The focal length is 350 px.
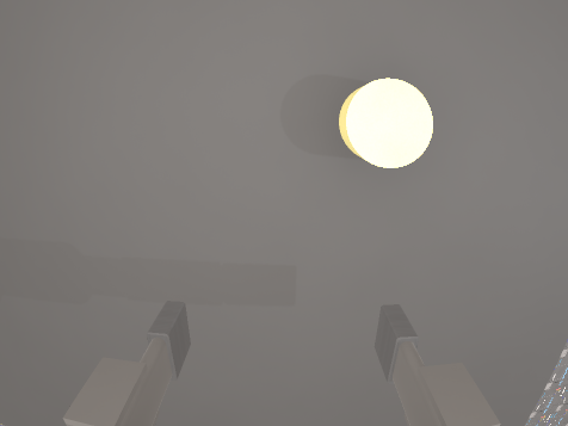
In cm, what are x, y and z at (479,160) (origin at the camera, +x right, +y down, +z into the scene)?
(9.7, -2.7, 15.4)

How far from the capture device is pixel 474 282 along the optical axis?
17.1 cm

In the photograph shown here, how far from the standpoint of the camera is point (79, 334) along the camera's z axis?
19.1 centimetres

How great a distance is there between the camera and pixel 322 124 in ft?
0.505

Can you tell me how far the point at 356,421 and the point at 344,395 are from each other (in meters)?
0.029

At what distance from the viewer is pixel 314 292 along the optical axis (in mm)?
176

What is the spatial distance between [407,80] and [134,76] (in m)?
0.129

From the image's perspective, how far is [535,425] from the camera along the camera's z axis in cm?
103.5

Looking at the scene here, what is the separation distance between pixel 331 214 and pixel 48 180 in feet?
0.511

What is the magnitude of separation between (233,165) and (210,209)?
0.96 inches

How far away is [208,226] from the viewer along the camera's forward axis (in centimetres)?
16.8

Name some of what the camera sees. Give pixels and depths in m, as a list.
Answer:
- cylinder (387, 123): 0.130 m

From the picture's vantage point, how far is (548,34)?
133mm

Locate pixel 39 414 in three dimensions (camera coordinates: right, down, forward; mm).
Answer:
(-220, 176, 220)

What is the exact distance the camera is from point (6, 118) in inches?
6.12
